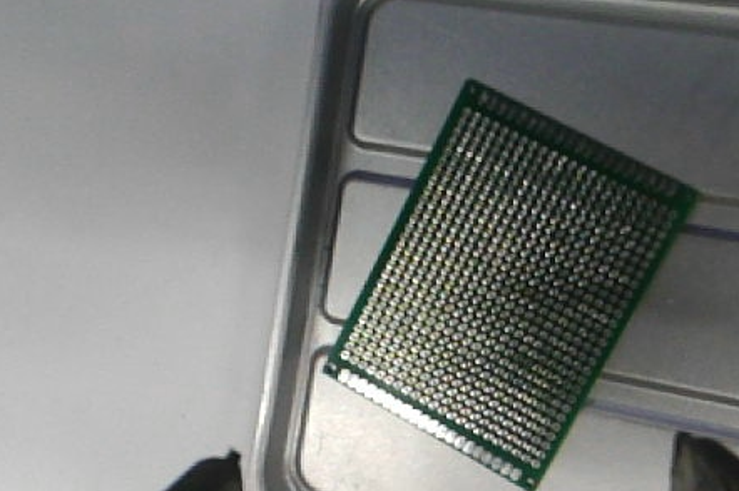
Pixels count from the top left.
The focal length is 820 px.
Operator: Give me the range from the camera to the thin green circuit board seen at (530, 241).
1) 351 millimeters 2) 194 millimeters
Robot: 2
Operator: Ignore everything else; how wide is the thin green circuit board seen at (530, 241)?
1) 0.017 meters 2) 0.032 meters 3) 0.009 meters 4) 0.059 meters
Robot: 4
